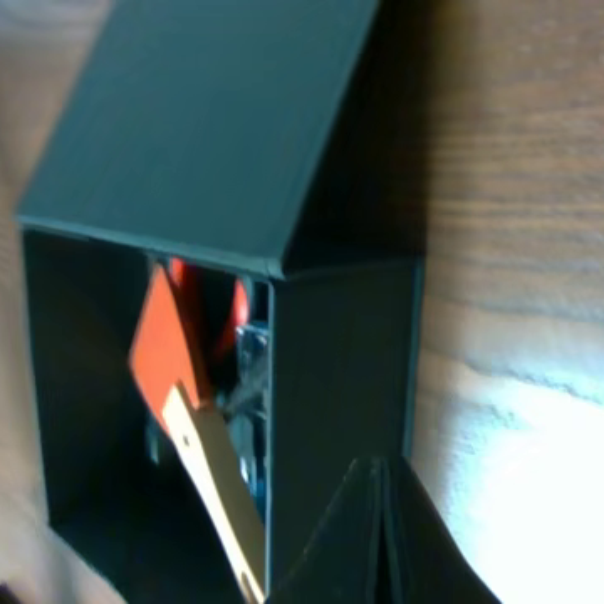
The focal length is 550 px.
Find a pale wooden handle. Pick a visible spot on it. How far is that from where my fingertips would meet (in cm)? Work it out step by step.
Where the fingertips would meet: at (378, 499), depth ≈ 9.5 cm
Pale wooden handle: at (195, 428), depth ≈ 26.8 cm
Ahead = object depth - fingertip depth = 26.8 - 9.5 = 17.3 cm
Right of the fingertips ≈ -9.1 cm
Down from the fingertips ≈ 2.9 cm
Total distance = √(ahead² + right² + down²) = √(17.3² + (-9.1)² + 2.9²) = 19.8 cm
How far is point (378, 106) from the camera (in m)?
0.230
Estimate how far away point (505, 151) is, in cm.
19.9
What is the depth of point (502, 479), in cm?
22.0
